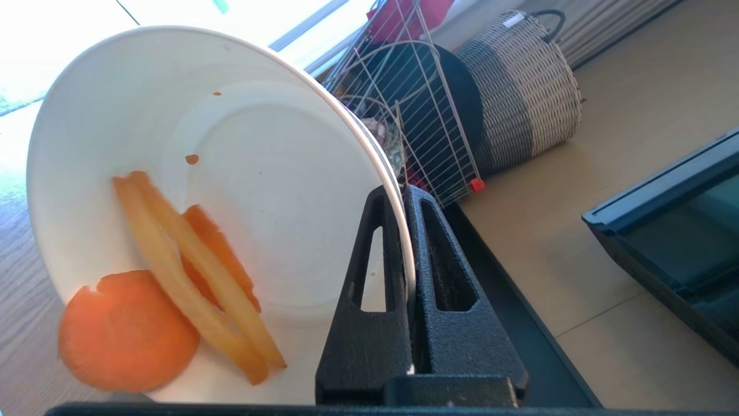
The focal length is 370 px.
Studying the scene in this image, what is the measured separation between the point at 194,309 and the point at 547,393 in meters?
0.720

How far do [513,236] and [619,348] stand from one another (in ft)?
1.185

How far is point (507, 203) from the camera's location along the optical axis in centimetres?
104.1

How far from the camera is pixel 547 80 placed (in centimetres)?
95.6

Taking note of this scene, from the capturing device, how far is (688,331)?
60.8cm

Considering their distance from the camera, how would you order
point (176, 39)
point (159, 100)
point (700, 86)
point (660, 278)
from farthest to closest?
point (700, 86) → point (660, 278) → point (159, 100) → point (176, 39)

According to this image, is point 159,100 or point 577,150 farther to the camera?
point 577,150

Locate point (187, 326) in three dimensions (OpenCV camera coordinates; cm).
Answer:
(-7.0, 4.5, 14.0)

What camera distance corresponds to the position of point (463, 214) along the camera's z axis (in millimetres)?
1116

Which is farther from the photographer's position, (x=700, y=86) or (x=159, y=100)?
(x=700, y=86)

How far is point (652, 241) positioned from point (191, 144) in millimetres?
772

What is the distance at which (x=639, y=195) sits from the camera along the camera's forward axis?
2.382ft

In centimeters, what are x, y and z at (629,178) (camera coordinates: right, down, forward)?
(61.1, -7.4, 86.8)

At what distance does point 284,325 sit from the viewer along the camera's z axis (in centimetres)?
16.2

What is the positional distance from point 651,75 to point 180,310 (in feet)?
4.339

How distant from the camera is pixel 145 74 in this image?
0.346 feet

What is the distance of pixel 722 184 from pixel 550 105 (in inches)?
16.64

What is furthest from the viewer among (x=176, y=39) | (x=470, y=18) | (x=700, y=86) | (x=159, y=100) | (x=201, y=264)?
(x=470, y=18)

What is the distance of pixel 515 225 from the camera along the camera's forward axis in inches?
38.18

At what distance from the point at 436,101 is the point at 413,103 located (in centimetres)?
5.9

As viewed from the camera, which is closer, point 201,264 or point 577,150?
point 201,264

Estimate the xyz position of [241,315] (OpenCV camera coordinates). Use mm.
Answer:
(-52, 42, 147)

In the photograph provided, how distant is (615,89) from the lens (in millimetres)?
1092
